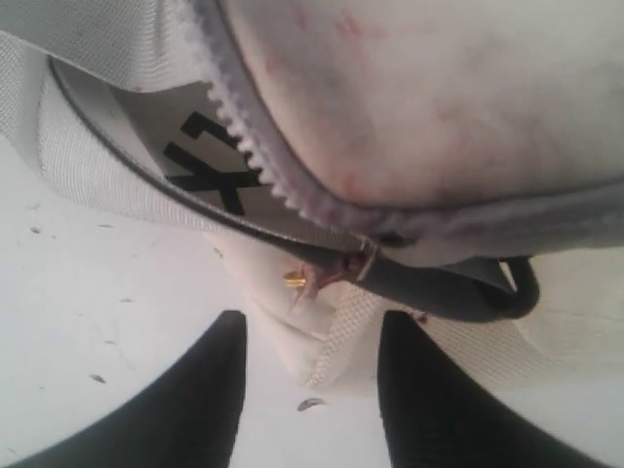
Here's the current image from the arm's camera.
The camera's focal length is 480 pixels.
[request] From where the camera stands, is the spot at pixel (187, 262) or the spot at pixel (237, 89) closer?
[reply] The spot at pixel (237, 89)
[request] nearer the camera? the small brass slider at pixel (298, 280) or the spot at pixel (583, 365)
[reply] The small brass slider at pixel (298, 280)
[request] Pick the nearer of the spot at pixel (279, 66) and the spot at pixel (374, 361).
[reply] The spot at pixel (279, 66)
[request] For this image, is the camera closer to the spot at pixel (154, 148) or not, when compared with the spot at pixel (219, 415)? Yes or no?
[reply] No
[request] Tell me how far it is between the small brass slider at pixel (298, 280) and the spot at pixel (219, 415). Answer in cm.
[reply] 8.3 cm
[request] How much distance lies between the spot at pixel (237, 89) and the spot at pixel (187, 262), point to point, in cm?
[reply] 11.6 cm
